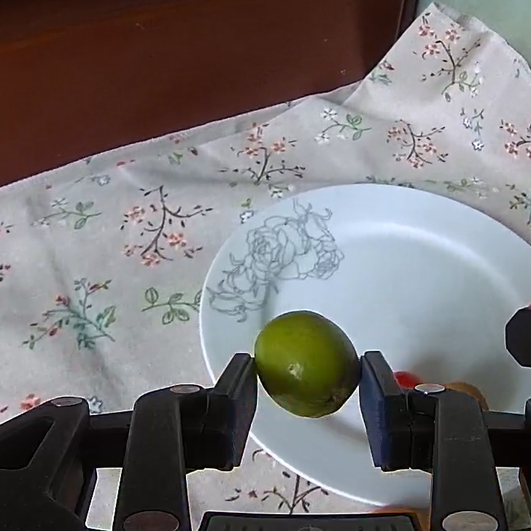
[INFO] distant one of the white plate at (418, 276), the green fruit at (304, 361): the white plate
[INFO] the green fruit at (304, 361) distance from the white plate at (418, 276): 7 inches
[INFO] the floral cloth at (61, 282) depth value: 11 inches
